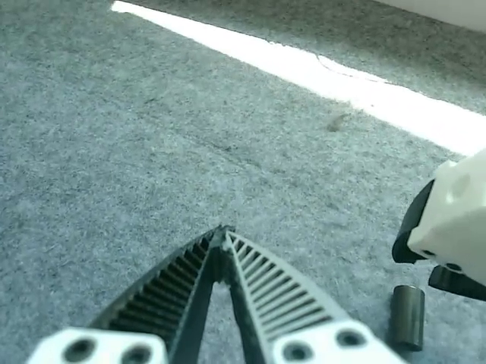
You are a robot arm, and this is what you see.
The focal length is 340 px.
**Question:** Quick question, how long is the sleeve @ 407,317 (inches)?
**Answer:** 1.4 in

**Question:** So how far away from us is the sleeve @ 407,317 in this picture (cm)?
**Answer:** 20.0 cm

